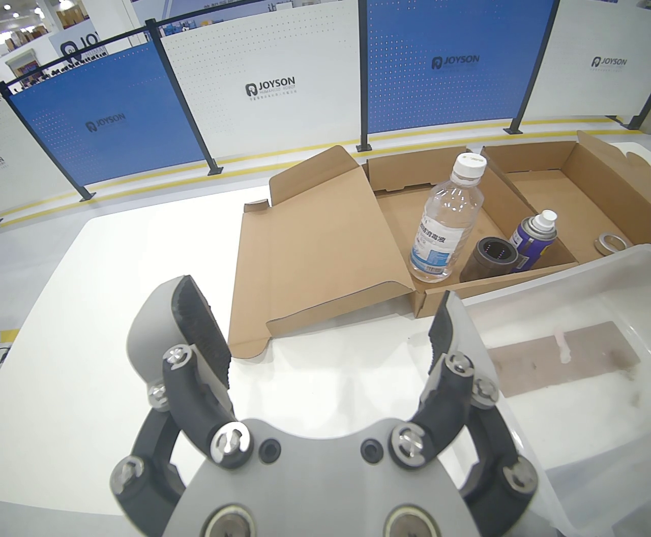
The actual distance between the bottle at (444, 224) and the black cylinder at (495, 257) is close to 10.4 cm.
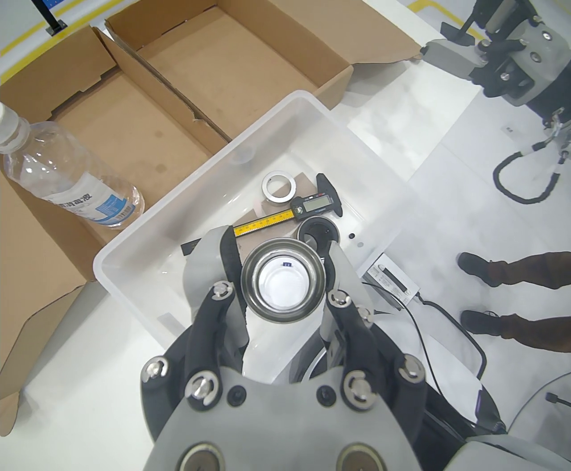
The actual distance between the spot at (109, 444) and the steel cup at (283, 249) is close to 35.9 cm.
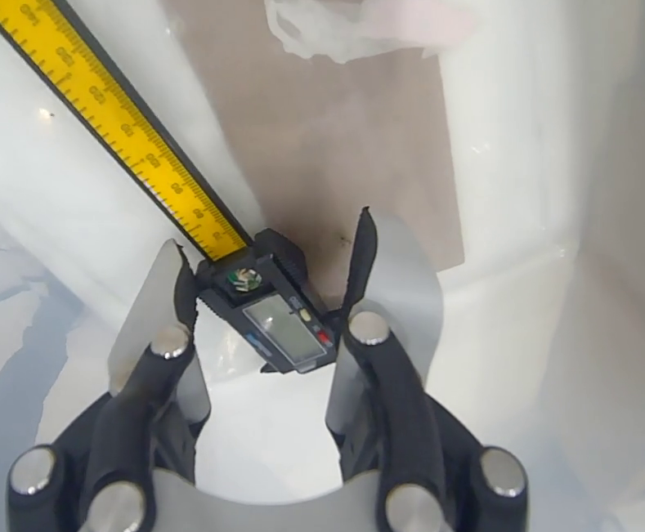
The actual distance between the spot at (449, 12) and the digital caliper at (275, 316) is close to 9.4 cm.
